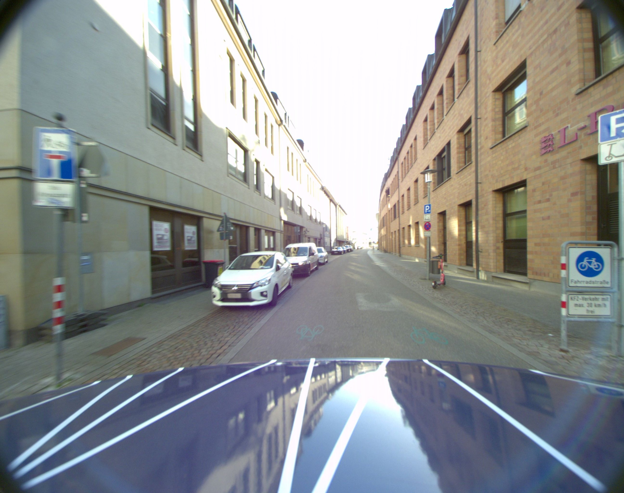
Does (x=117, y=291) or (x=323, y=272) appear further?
(x=323, y=272)

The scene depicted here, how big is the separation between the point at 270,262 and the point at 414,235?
17.2m

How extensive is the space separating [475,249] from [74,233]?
13148 mm

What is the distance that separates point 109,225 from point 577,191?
11.4 meters

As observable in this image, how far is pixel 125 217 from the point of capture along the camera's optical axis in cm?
547

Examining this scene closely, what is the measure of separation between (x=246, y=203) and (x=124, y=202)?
6.97 meters

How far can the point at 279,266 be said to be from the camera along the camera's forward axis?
7.34 meters

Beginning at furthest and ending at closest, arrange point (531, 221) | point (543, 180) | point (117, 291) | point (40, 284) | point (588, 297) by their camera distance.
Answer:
point (531, 221), point (543, 180), point (117, 291), point (40, 284), point (588, 297)

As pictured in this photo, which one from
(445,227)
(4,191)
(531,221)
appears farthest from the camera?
(445,227)

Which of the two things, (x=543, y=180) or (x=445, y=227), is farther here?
(x=445, y=227)

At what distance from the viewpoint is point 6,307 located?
362 centimetres

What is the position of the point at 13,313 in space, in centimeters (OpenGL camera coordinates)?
(-497, -107, -363)

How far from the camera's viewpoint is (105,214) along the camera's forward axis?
195 inches

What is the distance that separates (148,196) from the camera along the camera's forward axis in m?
6.09

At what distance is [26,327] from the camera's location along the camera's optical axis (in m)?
3.73

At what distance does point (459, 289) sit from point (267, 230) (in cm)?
1156

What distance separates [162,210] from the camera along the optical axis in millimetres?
6544

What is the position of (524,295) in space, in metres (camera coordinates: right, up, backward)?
(6.70, -1.46, -6.95)

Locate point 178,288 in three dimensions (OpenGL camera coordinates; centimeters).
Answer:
(-450, -132, -730)

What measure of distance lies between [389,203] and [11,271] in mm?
37379

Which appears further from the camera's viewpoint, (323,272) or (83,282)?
(323,272)

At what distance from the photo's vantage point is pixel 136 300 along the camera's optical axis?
18.7ft

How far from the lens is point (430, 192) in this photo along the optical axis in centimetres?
1548
